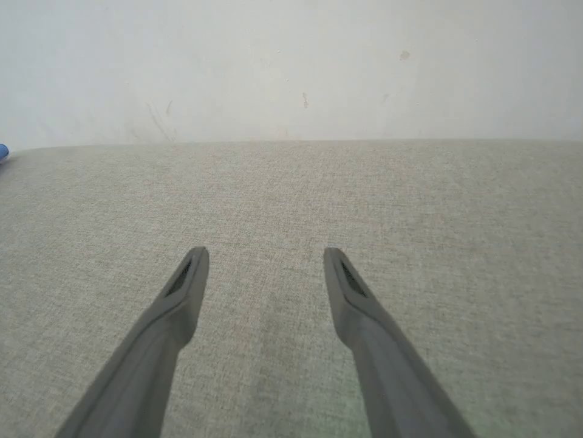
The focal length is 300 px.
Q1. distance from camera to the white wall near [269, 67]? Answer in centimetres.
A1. Maybe 40.4 centimetres.

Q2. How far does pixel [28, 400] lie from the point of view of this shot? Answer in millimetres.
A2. Somewhere near 110 millimetres.

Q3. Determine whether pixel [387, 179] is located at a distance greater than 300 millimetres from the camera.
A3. no

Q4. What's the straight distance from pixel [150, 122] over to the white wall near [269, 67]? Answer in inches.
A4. 9.6 inches or so.

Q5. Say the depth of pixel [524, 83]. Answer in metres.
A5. That's 0.355 metres.

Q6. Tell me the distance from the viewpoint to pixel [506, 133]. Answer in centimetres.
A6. It's about 39.6 centimetres away.

